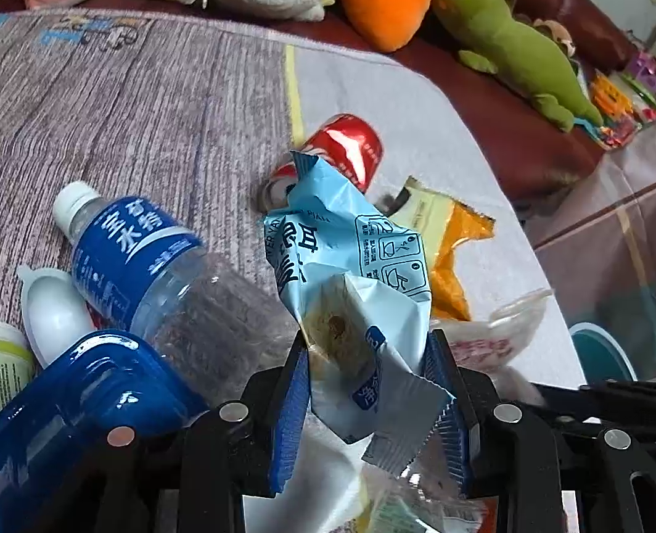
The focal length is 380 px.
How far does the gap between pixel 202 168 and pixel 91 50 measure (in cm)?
21.4

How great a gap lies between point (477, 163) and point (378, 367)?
0.395m

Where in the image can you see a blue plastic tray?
[52,434]

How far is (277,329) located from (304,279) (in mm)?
62

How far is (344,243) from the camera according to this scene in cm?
12.2

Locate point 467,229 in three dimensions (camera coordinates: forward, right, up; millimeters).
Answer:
(275, 106, 28)

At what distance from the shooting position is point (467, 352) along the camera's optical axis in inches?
7.32

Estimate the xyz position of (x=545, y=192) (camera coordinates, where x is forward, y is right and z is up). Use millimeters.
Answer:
(701, 463, 155)

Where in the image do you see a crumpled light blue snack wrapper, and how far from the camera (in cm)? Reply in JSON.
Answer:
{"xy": [341, 268], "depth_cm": 11.9}

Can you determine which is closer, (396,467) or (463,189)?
(396,467)

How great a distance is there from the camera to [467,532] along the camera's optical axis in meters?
0.159

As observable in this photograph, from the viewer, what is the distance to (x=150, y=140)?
263mm

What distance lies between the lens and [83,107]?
0.837ft

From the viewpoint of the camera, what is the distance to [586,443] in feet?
0.211

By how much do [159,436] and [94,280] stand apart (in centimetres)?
10.6

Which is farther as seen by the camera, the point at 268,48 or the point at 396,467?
the point at 268,48

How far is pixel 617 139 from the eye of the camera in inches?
40.36

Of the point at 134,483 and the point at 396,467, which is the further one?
the point at 396,467

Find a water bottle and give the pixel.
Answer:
(150, 261)

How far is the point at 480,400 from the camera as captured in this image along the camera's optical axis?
8.1 centimetres
